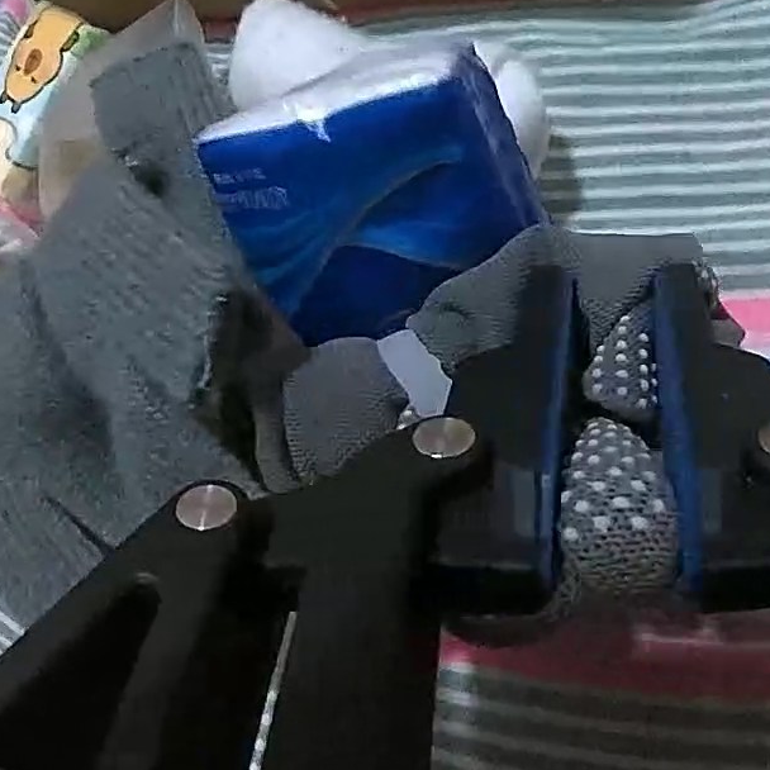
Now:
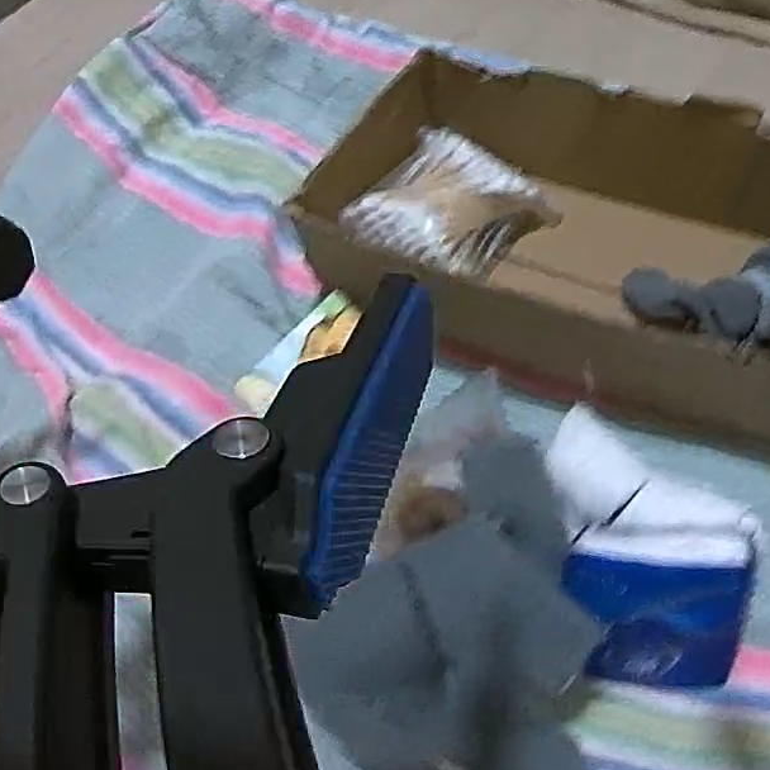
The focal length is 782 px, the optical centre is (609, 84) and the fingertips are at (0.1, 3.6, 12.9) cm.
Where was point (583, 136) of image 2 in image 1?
out of view
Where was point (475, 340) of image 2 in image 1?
[224, 6]
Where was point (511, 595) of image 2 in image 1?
[121, 240]
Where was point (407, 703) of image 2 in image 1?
[59, 470]
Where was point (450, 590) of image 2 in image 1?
[62, 273]
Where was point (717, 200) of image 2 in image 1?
out of view
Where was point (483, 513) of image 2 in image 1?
[112, 152]
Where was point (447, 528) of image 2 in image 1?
[75, 192]
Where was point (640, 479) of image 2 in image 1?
[347, 54]
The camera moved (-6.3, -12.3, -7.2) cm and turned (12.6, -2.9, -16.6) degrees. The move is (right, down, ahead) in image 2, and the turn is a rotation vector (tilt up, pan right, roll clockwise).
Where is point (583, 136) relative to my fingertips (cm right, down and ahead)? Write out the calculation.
Same point in image 1: out of view, so can't triangulate
Depth: about 38.6 cm
Right of the camera = (x - centre x) * depth / focal length = (583 - 609) * 38.6 / 782 = -1.3 cm
Down from the camera = (y - centre y) * depth / focal length = (136 - 84) * 38.6 / 782 = 2.6 cm
From the fingertips = (right, down, depth) - fingertips = (-1.3, 2.6, 38.6) - (0.1, 3.6, 12.9) = (-1.4, -1.0, 25.7) cm
Between the fingers? no
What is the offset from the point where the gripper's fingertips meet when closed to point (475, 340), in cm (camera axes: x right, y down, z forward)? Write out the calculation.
Same point in image 1: (224, 6)
Lens distortion: too large to triangulate
Depth: about 31.1 cm
Right of the camera: about -5.6 cm
Down from the camera: about 10.7 cm
From the fingertips = (right, down, depth) - fingertips = (-5.6, 10.7, 31.1) - (0.1, 3.6, 12.9) = (-5.7, 7.1, 18.2) cm
Between the fingers? no
